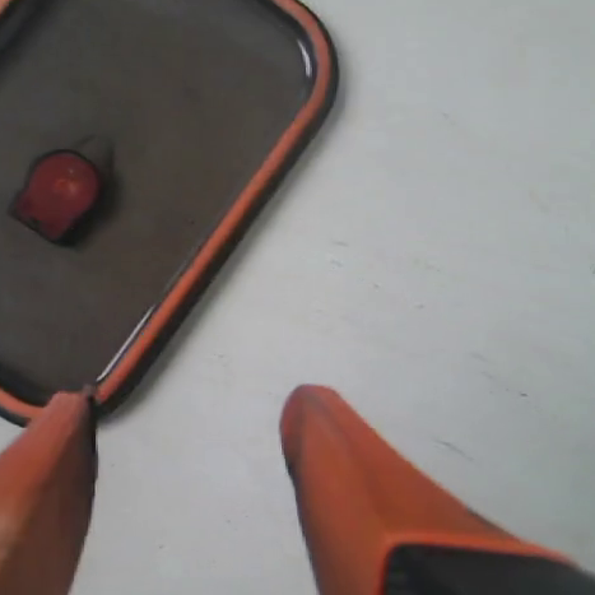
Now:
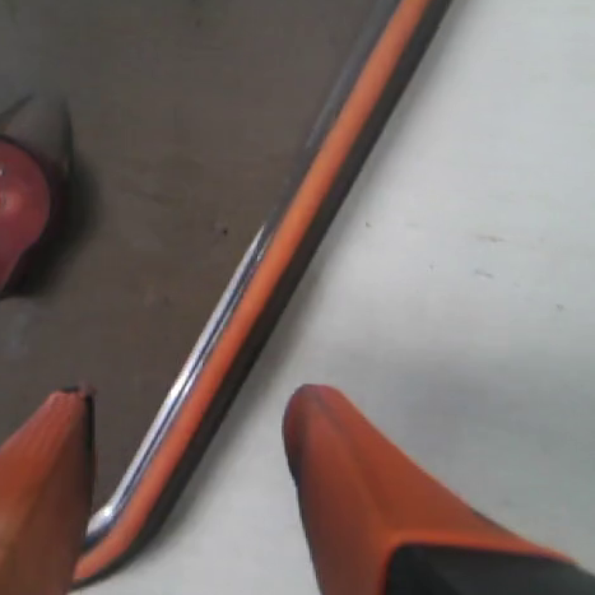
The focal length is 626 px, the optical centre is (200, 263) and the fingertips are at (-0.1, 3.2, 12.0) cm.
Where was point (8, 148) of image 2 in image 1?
[79, 159]
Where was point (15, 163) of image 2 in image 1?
[81, 168]
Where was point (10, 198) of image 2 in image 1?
[74, 187]
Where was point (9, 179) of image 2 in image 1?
[76, 176]
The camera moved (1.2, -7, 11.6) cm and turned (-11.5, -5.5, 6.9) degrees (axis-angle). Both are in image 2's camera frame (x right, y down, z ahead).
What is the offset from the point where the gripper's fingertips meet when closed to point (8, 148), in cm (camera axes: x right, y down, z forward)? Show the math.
Match in image 1: (79, 159)
Lens distortion: small
Corrected for the turn = (79, 159) rotated by (11.5, 5.5, -6.9) degrees = (116, 39)
Parallax in y = 39 - 148 = -109 px
Pixels from centre = 39 - 263 = -224 px
Depth = (focal length * move down - pixels from centre * move ahead) / parallax = (626 * (-7) - (-224) * 11.6) / (-109) = (-4382 - (-2598.4)) / (-109) = -1783.6 / (-109) = 16.4 cm
Right of the camera = (x - centre x) * depth / focal length = (8 - 200) * 16.4 / 626 = -5.0 cm
Down from the camera = (y - centre y) * depth / focal length = (148 - 263) * 16.4 / 626 = -3.0 cm
From the fingertips = (right, down, depth) - fingertips = (-5.0, -3.0, 16.4) - (-0.1, 3.2, 12.0) = (-4.9, -6.2, 4.4) cm
Between the fingers? no
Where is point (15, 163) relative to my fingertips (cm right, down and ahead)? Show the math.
Match in image 1: (81, 168)
Lens distortion: small
Corrected for the turn = (81, 168) rotated by (11.5, 5.5, -6.9) degrees = (119, 49)
Parallax in y = 49 - 163 = -114 px
Pixels from centre = 49 - 263 = -214 px
Depth = (focal length * move down - pixels from centre * move ahead) / parallax = (626 * (-7) - (-214) * 11.6) / (-114) = (-4382 - (-2482.4)) / (-114) = -1899.6 / (-114) = 16.7 cm
Right of the camera = (x - centre x) * depth / focal length = (15 - 200) * 16.7 / 626 = -4.9 cm
Down from the camera = (y - centre y) * depth / focal length = (163 - 263) * 16.7 / 626 = -2.7 cm
From the fingertips = (right, down, depth) - fingertips = (-4.9, -2.7, 16.7) - (-0.1, 3.2, 12.0) = (-4.8, -5.9, 4.7) cm
Between the fingers? no
